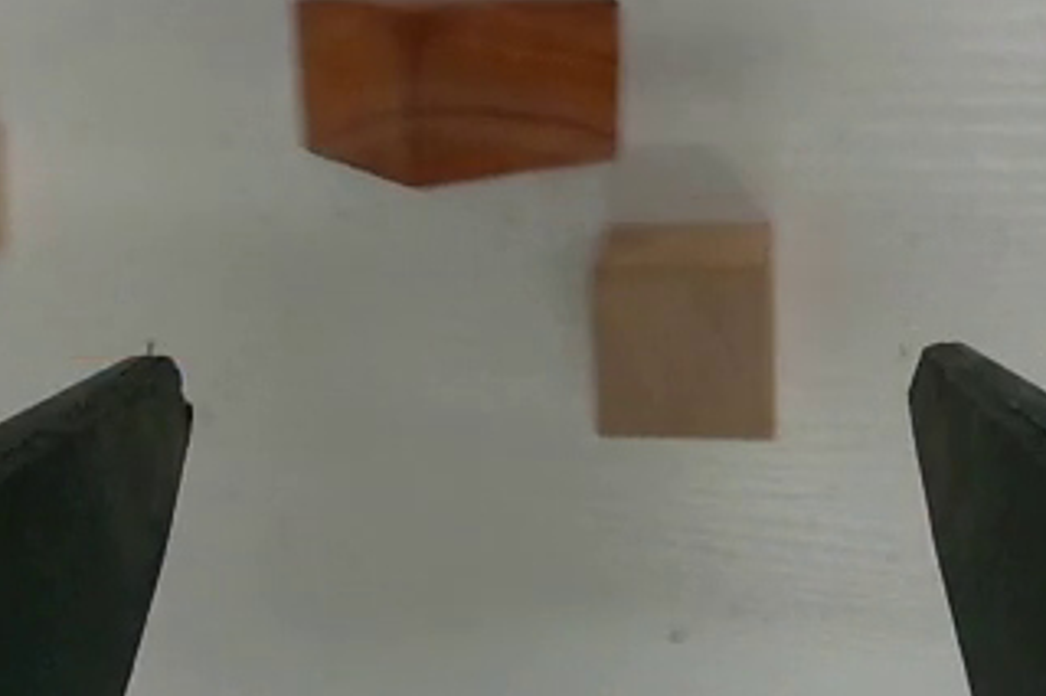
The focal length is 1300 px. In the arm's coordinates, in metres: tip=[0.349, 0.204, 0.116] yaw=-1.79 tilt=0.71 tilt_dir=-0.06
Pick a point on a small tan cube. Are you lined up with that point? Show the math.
Small tan cube: pixel (684, 295)
Going straight down, the gripper lands at: (617, 254)
Error right in the picture ≈ 0.012 m
Error up in the picture ≈ -0.007 m
Picture right, in the arm's axes = (cos(yaw), sin(yaw)) = (cos(-1.79), sin(-1.79)) = (-0.217, -0.976)
Picture up, in the arm's axes = (-sin(yaw), cos(yaw)) = (0.976, -0.217)
Move = error right * picture right + error up * picture up = 0.012 * (-0.217, -0.976) + (-0.007) * (0.976, -0.217) = (-0.009, -0.010) m
Goal = tip + move = (0.349, 0.204) + (-0.009, -0.010) = (0.340, 0.194) m
Length of the move = sqrt((-0.009)^2 + (-0.010)^2) = 0.013 m
Lined up (within 0.02 m)? 0.013 < 0.02, so yes
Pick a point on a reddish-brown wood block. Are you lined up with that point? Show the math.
Reddish-brown wood block: pixel (429, 93)
Going straight down, the gripper lands at: (617, 254)
Error right in the picture ≈ -0.030 m
Error up in the picture ≈ 0.027 m
Picture right, in the arm's axes = (cos(yaw), sin(yaw)) = (cos(-1.79), sin(-1.79)) = (-0.217, -0.976)
Picture up, in the arm's axes = (-sin(yaw), cos(yaw)) = (0.976, -0.217)
Move = error right * picture right + error up * picture up = -0.030 * (-0.217, -0.976) + 0.027 * (0.976, -0.217) = (0.033, 0.023) m
Goal = tip + move = (0.349, 0.204) + (0.033, 0.023) = (0.382, 0.227) m
Length of the move = sqrt(0.033^2 + 0.023^2) = 0.040 m
Lined up (within 0.02 m)? 0.040 >= 0.02, so no
